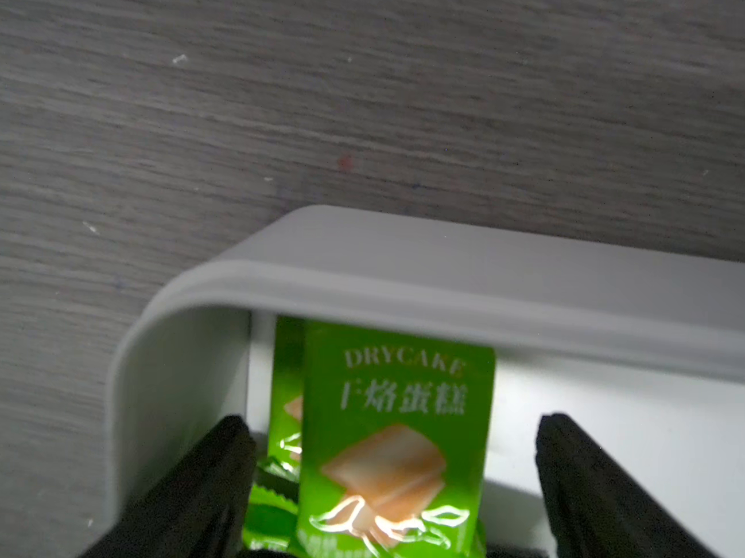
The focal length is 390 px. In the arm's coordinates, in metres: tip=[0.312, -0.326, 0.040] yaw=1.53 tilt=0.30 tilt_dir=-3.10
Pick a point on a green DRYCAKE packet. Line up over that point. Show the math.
Green DRYCAKE packet: at (398, 394)
Going straight down, the gripper lands at: (381, 442)
Error right in the image ≈ 0.004 m
Error up in the image ≈ 0.014 m
Image right, in the arm's axes = (cos(yaw), sin(yaw)) = (cos(1.53), sin(1.53)) = (0.041, 0.999)
Image up, in the arm's axes = (-sin(yaw), cos(yaw)) = (-0.999, 0.041)
Move = error right × image right + error up × image up = 0.004 × (0.041, 0.999) + 0.014 × (-0.999, 0.041) = (-0.014, 0.005) m
New position = tip + move = (0.312, -0.326) + (-0.014, 0.005) = (0.298, -0.321) m
Length of the move = √((-0.014)² + 0.005²) = 0.015 m
Lined up already (within 0.02 m)? 0.015 < 0.02, so yes
